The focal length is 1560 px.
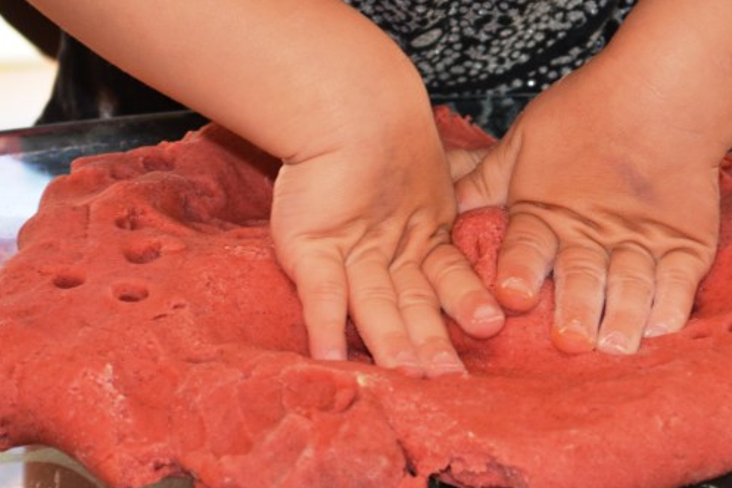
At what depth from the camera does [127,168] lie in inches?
28.1

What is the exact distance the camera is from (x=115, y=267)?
621 millimetres

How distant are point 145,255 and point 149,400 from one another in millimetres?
103

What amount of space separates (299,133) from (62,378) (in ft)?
0.48

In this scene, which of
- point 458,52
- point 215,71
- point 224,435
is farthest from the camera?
point 458,52

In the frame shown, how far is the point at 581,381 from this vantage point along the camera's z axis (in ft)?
1.86

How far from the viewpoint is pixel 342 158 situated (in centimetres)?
63

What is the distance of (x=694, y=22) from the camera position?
2.21 feet

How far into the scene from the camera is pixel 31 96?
2.19 metres

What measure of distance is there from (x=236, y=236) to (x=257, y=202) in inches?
3.0

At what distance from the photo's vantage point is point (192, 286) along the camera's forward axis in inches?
23.9

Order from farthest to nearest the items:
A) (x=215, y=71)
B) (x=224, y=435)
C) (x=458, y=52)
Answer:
(x=458, y=52)
(x=215, y=71)
(x=224, y=435)

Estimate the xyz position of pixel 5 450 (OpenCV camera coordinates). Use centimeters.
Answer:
(-13, 7, 57)

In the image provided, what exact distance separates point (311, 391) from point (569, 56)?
0.39 meters

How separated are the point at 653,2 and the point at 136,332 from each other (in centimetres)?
28

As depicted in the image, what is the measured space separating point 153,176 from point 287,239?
0.32 feet

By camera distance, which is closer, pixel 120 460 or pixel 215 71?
pixel 120 460

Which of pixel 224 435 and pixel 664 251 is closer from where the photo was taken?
pixel 224 435

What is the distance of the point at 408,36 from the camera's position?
87 centimetres

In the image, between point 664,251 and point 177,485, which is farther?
point 664,251

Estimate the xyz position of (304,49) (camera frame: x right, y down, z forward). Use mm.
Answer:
(-25, -79, 635)

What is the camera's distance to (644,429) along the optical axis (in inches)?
20.6

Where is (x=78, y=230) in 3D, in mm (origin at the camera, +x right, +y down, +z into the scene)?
(-118, -6, 656)
